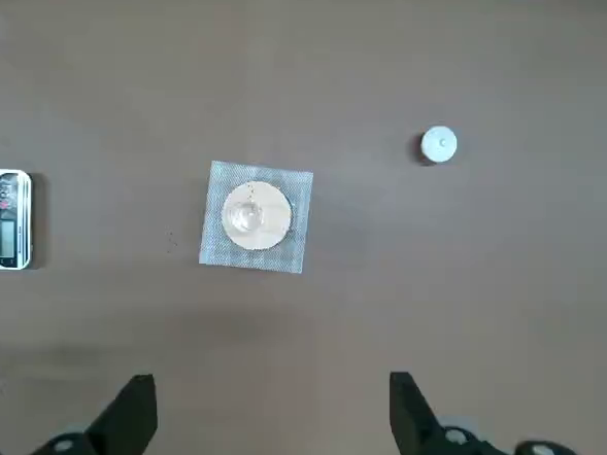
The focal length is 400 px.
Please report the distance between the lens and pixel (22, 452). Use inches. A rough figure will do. 24 inches
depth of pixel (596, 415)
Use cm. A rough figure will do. 63 centimeters
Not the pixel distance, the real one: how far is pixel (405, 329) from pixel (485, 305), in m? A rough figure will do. 0.13 meters
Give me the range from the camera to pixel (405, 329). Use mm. 617 millimeters
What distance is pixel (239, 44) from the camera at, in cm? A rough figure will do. 60 centimeters
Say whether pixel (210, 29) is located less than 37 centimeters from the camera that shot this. No
